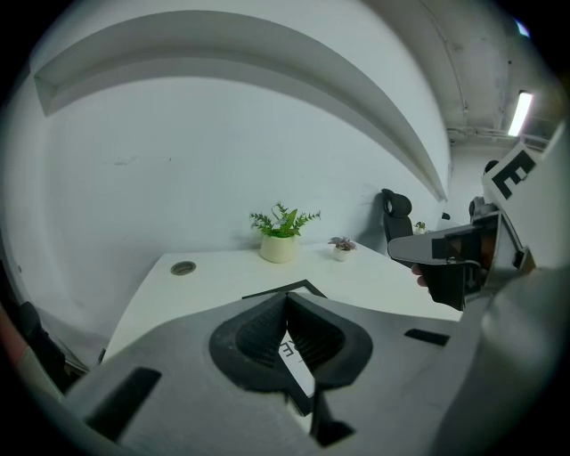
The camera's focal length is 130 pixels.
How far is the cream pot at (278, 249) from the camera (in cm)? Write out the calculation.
Real span ≈ 11.2 cm
Opposite edges: (260, 249), (297, 250)
Span in pixels = √((297 − 260)² + (250 − 249)²) = 37 px
Depth = focal length × real span / span in pixels = 130 × 11.2 / 37 = 39.4 cm
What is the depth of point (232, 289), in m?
0.264
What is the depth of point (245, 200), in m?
0.425
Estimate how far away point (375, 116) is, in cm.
54.8
